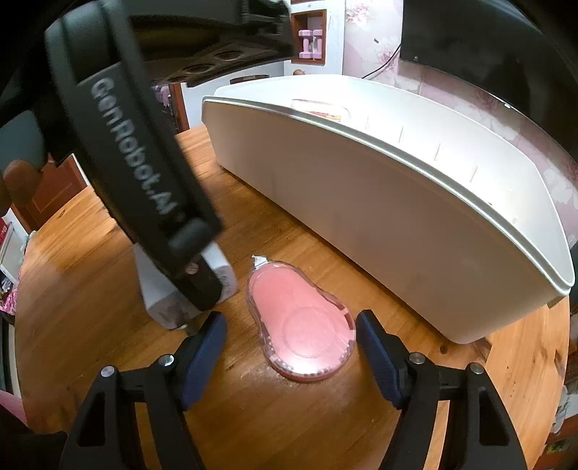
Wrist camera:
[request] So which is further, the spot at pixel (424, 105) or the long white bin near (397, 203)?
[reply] The spot at pixel (424, 105)
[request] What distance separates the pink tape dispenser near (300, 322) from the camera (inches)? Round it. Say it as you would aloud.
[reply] Four inches
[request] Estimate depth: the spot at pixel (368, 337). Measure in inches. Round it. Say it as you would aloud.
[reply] Four inches
